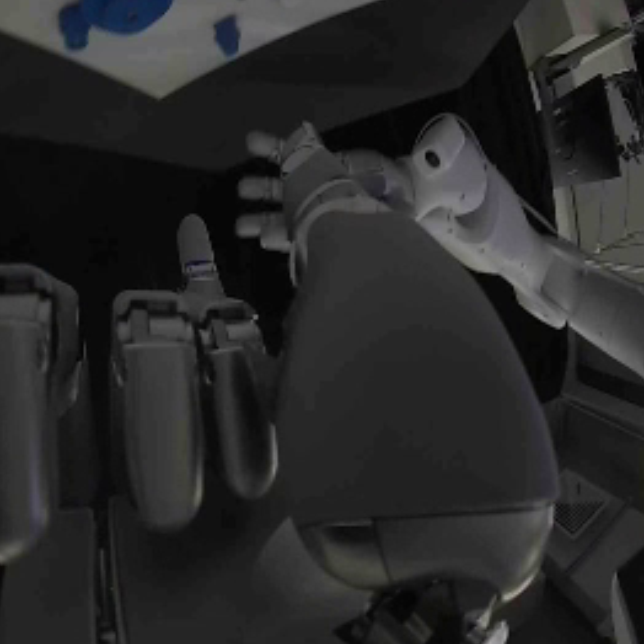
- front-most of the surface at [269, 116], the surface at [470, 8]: surface at [470, 8]
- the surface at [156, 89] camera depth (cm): 27.8
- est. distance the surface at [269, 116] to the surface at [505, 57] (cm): 129.4
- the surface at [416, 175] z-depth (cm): 34.3
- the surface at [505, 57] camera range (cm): 113.7
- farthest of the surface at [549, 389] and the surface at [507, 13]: surface at [549, 389]
